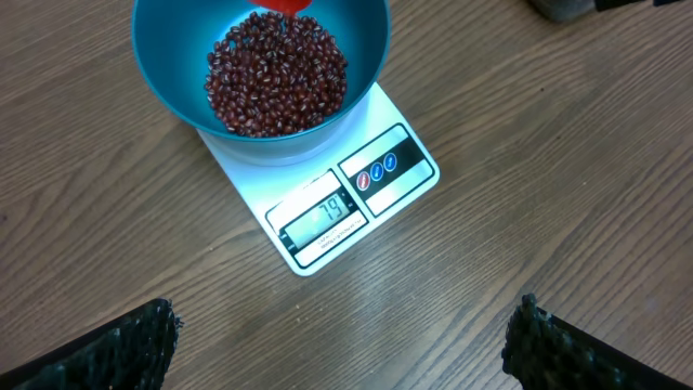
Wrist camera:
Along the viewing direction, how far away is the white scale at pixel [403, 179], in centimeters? 30.4
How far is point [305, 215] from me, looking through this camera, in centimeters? 29.1
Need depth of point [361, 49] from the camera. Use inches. 11.1
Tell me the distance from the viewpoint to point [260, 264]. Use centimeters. 30.0
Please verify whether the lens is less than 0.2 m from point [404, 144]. no
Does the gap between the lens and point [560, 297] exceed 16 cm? yes
